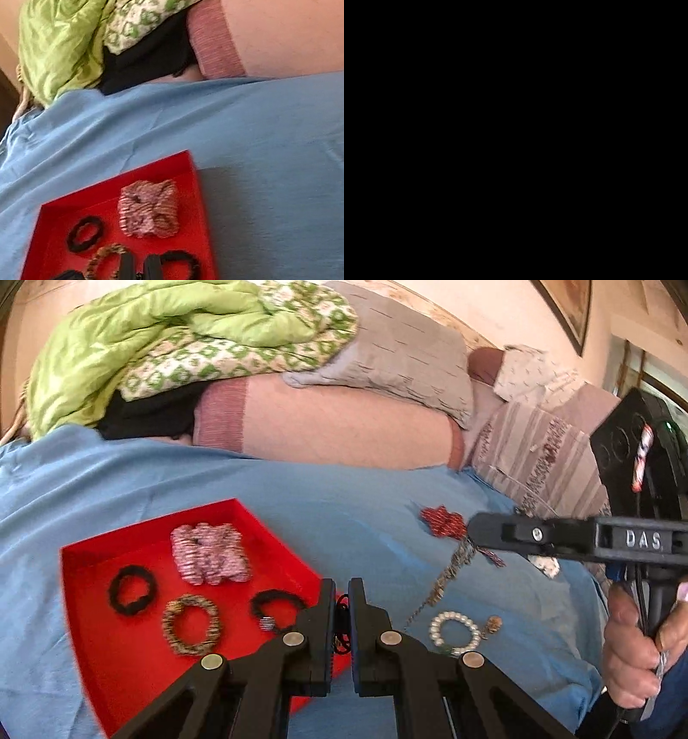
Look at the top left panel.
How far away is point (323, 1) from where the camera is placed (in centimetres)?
44.2

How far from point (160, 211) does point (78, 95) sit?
449mm

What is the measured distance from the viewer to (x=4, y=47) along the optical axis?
1123 mm

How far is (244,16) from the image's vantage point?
1.695ft

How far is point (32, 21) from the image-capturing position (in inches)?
27.78

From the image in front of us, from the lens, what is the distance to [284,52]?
0.511m

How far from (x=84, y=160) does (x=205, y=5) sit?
0.370 meters

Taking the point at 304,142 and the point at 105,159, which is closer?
the point at 304,142

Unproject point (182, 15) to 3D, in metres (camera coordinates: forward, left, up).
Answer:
(0.595, -0.026, 0.253)

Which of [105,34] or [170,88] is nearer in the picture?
[170,88]

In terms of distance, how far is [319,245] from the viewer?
0.836 feet

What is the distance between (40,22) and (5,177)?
1.278 ft

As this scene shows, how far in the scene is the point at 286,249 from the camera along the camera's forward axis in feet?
0.876

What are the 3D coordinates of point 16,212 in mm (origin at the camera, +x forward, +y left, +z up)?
(483, 271, -122)

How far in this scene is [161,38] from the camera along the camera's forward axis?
0.637 m

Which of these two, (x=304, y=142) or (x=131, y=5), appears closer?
(x=304, y=142)

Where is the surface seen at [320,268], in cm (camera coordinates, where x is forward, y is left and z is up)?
(23.6, -13.5, -10.7)

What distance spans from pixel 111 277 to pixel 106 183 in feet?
0.459

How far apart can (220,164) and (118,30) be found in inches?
16.09

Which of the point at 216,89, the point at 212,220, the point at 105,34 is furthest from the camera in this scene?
the point at 105,34

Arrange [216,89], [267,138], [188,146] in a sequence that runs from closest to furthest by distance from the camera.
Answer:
[267,138] < [188,146] < [216,89]

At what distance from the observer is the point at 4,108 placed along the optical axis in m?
1.125

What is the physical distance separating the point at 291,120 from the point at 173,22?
12.96 inches
